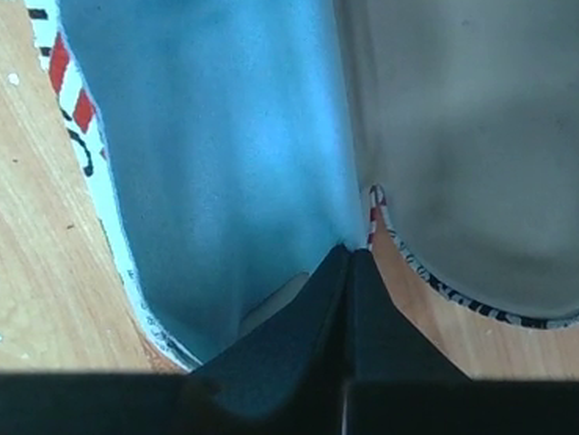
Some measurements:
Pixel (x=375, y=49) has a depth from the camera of 13.9 cm.
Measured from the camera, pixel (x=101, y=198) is 11.5 cm away.
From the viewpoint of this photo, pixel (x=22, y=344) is 18.4 cm away.
